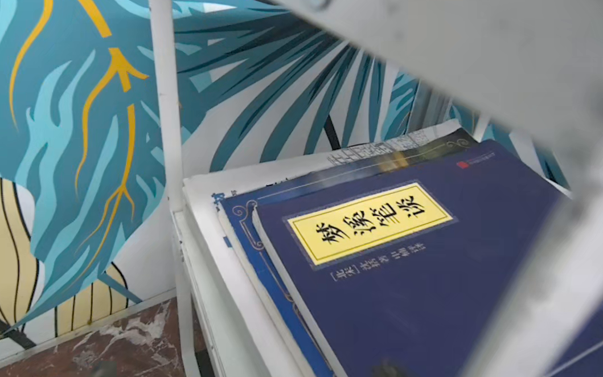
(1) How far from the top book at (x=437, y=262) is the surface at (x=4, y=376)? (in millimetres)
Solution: 379 mm
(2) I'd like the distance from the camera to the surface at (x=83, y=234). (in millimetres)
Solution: 346 mm
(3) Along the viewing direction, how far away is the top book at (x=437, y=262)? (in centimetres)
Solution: 21.4 cm
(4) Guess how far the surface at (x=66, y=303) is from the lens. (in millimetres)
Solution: 369 mm
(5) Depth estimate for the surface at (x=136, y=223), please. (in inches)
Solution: 14.8 in
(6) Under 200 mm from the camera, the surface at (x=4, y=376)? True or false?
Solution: False
